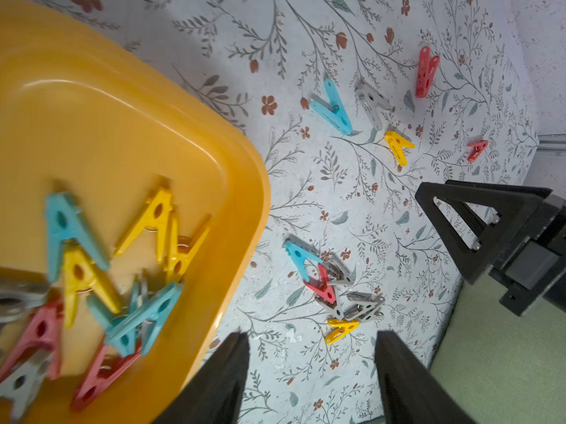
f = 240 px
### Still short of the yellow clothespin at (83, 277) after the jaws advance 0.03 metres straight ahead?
yes

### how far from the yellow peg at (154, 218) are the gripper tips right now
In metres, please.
0.155

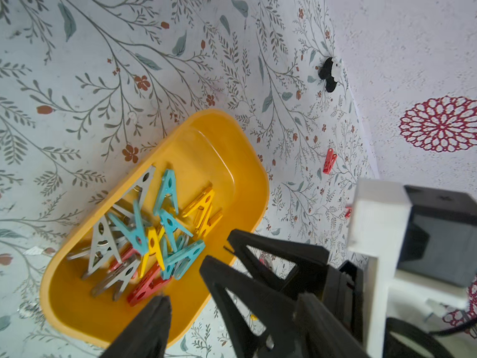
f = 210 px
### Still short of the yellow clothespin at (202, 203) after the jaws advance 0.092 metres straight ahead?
yes

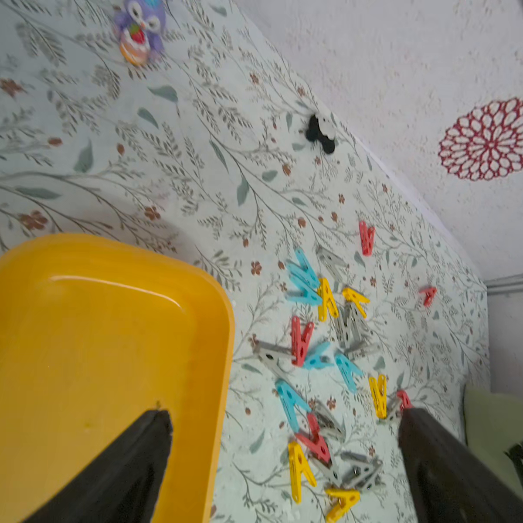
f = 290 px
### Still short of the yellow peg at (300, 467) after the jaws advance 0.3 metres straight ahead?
no

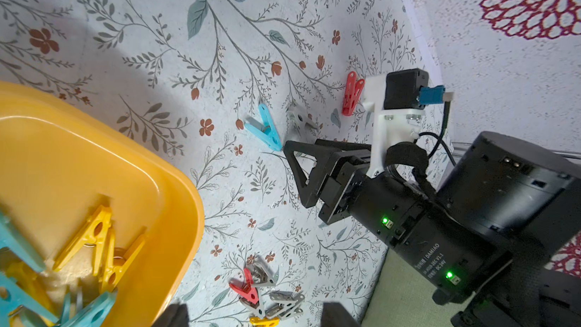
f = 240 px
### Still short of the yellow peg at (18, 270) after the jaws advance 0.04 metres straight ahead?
yes

